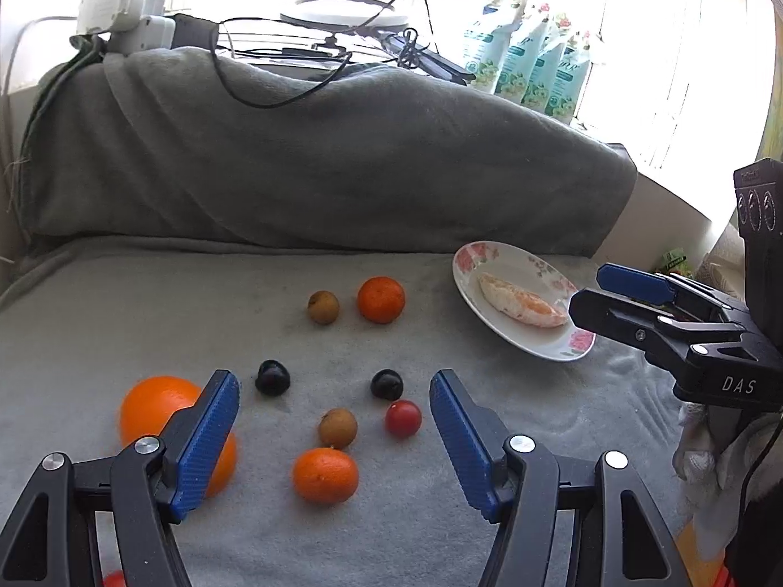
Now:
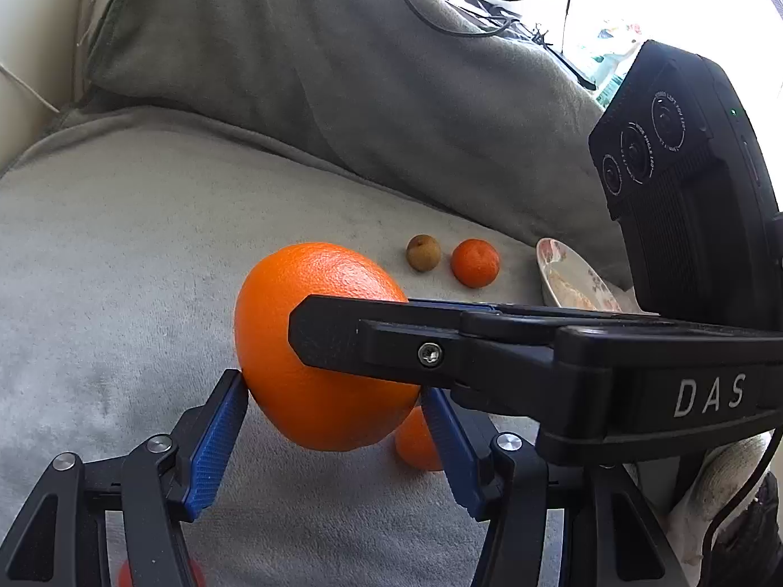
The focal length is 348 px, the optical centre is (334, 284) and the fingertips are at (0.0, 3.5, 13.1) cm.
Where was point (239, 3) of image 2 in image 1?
[116, 137]
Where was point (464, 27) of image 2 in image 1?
[294, 91]
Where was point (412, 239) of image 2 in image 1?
[310, 298]
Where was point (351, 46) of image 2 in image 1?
[211, 144]
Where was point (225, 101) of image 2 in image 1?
[136, 219]
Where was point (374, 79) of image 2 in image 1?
[241, 166]
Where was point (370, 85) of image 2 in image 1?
[240, 171]
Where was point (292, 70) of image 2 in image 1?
[175, 180]
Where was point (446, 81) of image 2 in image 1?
[299, 144]
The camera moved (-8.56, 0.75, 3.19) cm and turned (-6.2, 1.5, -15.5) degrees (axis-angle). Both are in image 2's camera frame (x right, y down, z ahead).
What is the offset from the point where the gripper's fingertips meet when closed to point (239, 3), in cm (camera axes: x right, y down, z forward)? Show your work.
Same point in image 1: (116, 137)
Lens distortion: too large to triangulate
Depth by eye ≈ 19.2 cm
Right of the camera ≈ -7.2 cm
Down from the camera ≈ -21.3 cm
Offset = (right, down, depth) - fingertips = (-7.2, -21.3, 19.2) - (0.0, 3.5, 13.1) = (-7.2, -24.8, 6.1) cm
If I closed now, would that point be between the fingertips? no
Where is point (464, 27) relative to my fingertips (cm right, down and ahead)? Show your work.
Same point in image 1: (294, 91)
Lens distortion: too large to triangulate
Depth by eye ≈ 18.5 cm
Right of the camera ≈ 9.3 cm
Down from the camera ≈ -18.3 cm
Offset = (right, down, depth) - fingertips = (9.3, -18.3, 18.5) - (0.0, 3.5, 13.1) = (9.3, -21.8, 5.4) cm
If I closed now, would that point be between the fingertips? no
